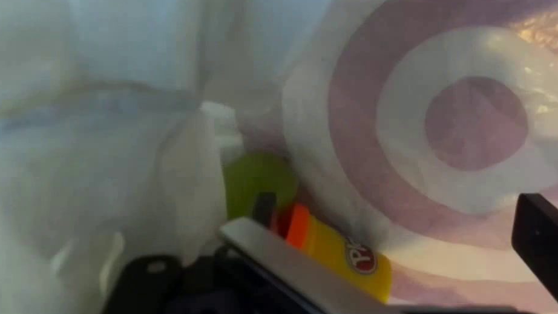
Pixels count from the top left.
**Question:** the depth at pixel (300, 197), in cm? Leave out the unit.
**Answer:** 23.1

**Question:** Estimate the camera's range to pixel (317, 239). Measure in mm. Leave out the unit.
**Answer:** 203

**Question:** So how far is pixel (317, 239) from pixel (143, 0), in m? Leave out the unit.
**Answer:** 0.122

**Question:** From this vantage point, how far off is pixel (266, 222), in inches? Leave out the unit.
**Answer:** 5.2

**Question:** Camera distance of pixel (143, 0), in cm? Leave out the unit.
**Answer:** 14.6

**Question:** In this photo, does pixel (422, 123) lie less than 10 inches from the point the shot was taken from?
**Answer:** yes

